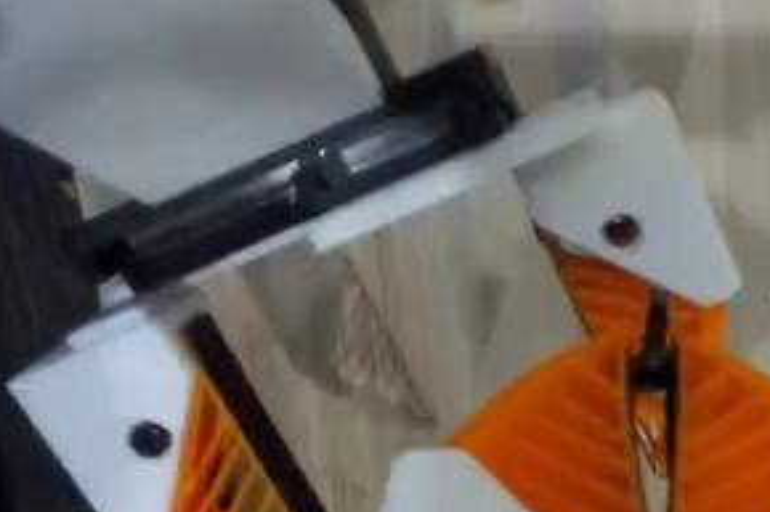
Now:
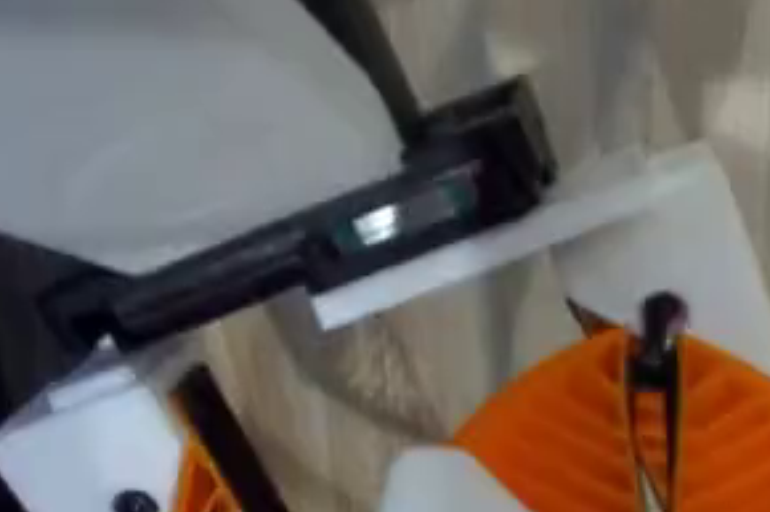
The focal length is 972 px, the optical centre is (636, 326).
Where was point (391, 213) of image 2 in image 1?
[374, 144]
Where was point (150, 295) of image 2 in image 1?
[162, 229]
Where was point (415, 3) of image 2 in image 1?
[390, 6]
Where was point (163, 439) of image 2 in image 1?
[173, 372]
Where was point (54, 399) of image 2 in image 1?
[73, 341]
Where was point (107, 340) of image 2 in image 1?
[120, 285]
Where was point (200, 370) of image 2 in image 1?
[206, 317]
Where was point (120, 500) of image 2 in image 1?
[136, 431]
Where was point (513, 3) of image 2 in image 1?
[481, 5]
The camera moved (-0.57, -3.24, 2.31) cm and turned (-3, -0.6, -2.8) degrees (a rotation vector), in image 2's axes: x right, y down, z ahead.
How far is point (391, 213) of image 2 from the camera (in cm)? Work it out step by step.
Match in image 1: (374, 144)
Lens distortion: small
Corrected for the turn = (374, 144) rotated by (3, 0.6, 2.8) degrees = (392, 79)
Shift in y = 79 - 213 = -134 px
Pixels from centre = 79 - 326 = -247 px
Depth = (focal length * move down - pixels from centre * move ahead) / shift = (972 * (-3.24) - (-247) * 2.31) / (-134) = (-3149.28 - (-570.57)) / (-134) = -2578.71 / (-134) = 19.2 cm
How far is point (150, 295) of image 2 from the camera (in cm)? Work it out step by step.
Match in image 1: (162, 229)
Lens distortion: small
Corrected for the turn = (162, 229) rotated by (3, 0.6, 2.8) degrees = (178, 155)
Shift in y = 155 - 295 = -140 px
Pixels from centre = 155 - 326 = -171 px
Depth = (focal length * move down - pixels from centre * move ahead) / shift = (972 * (-3.24) - (-171) * 2.31) / (-140) = (-3149.28 - (-395.01)) / (-140) = -2754.27 / (-140) = 19.7 cm
